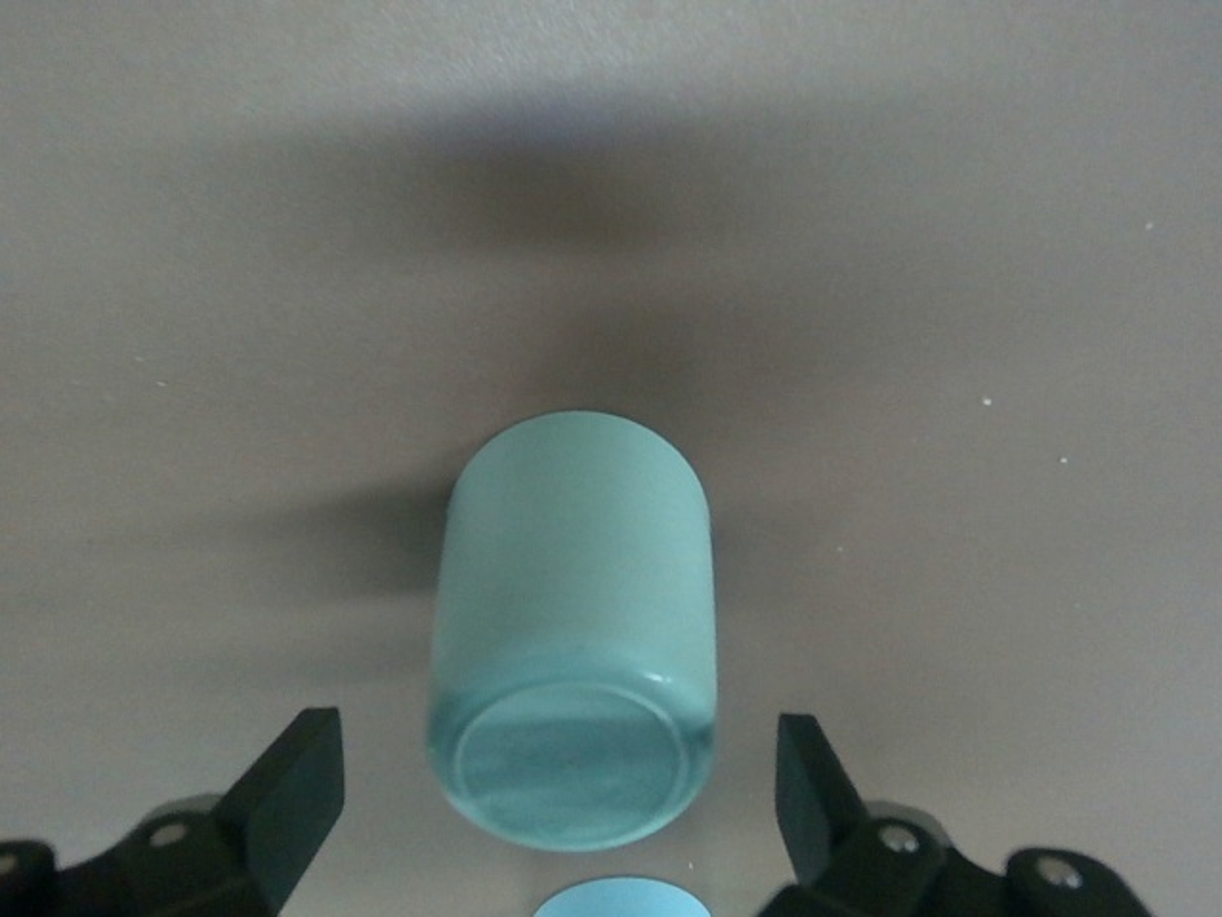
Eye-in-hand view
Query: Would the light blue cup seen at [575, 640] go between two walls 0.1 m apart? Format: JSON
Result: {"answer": true}
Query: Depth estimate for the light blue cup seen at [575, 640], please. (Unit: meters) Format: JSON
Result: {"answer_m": 0.130}
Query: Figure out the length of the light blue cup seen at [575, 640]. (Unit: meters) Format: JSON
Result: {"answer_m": 0.102}
